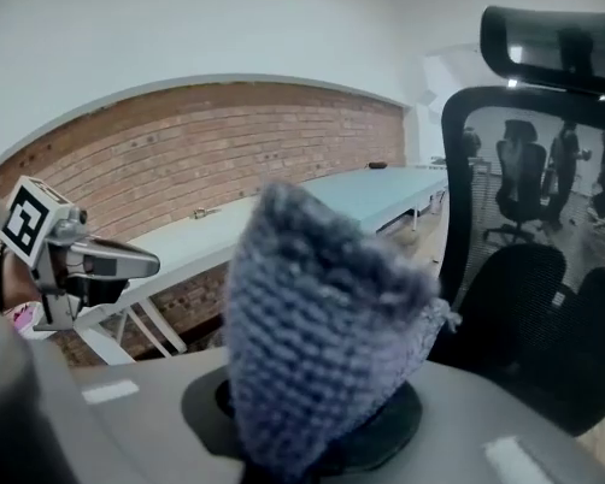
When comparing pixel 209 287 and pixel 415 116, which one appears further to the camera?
pixel 415 116

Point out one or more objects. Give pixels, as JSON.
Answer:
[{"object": "cloth", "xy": [322, 328]}]

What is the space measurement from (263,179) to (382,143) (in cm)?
141.7

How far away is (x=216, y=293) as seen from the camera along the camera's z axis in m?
1.110

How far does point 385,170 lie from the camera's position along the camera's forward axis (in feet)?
4.240

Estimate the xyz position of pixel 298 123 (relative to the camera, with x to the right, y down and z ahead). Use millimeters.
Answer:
(-31, -817, 1135)

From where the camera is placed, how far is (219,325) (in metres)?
1.167

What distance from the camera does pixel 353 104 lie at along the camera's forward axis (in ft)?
4.464

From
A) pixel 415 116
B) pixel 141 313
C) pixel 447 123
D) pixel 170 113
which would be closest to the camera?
pixel 447 123

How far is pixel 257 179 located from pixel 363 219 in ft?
2.745

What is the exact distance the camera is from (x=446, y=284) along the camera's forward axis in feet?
0.961

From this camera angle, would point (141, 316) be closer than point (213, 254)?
No

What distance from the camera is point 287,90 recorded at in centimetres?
101.9

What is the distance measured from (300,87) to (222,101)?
0.568 m

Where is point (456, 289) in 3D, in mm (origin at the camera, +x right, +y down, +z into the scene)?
(292, 88, 278)

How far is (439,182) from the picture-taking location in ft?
2.591

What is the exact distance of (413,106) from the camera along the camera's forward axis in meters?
1.694

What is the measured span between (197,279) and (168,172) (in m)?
0.632
